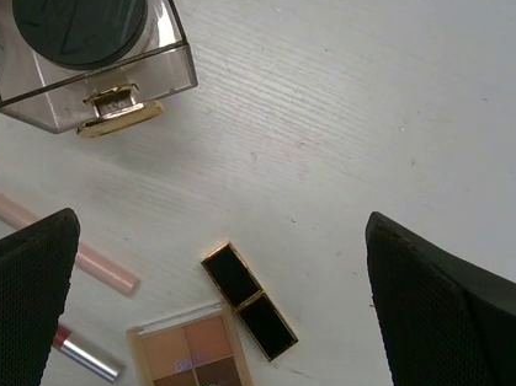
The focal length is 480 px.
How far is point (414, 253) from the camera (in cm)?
10.8
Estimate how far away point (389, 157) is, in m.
0.327
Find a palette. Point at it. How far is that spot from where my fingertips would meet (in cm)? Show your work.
Where the fingertips would meet: at (220, 223), depth ≈ 14.9 cm
Palette: at (192, 368), depth ≈ 30.4 cm
Forward = object depth − fingertip depth = 30.4 − 14.9 = 15.5 cm
Right of the fingertips ≈ -2.4 cm
Down from the fingertips ≈ 10.9 cm
Straight-line distance = √(forward² + right² + down²) = √(15.5² + (-2.4)² + 10.9²) = 19.1 cm
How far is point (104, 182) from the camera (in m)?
0.322
